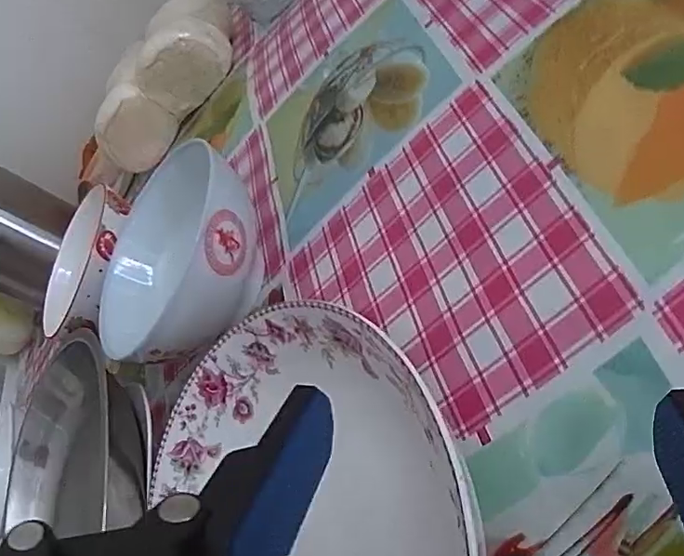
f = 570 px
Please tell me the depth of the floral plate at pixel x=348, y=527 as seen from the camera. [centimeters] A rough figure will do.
The camera is 18 cm from the floral plate at pixel x=348, y=527.

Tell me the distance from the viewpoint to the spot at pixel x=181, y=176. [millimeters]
298 mm or so.

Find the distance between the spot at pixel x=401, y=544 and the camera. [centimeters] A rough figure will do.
Its depth is about 16 cm.

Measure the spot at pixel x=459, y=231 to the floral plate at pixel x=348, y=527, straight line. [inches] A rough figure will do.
Approximately 4 in.

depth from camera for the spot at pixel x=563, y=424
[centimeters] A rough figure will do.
Roughly 14 cm.

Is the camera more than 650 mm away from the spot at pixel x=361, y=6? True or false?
False

